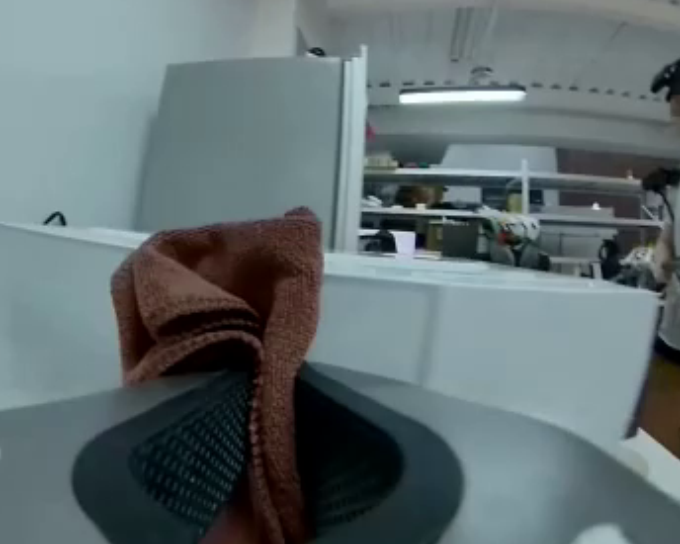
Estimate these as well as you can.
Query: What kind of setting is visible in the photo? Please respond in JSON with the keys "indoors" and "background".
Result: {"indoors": true, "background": "a room with cluttered shelves and a lit ceiling light"}
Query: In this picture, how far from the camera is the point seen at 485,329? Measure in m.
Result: It's 0.110 meters away.
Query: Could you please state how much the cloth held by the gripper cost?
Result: The price of the cloth cannot be determined from the photo.
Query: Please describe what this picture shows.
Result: The picture shows a reddish-brown cloth held between the dark, textured fingers of a gripper, with pale panels behind it and cluttered shelves in the background.
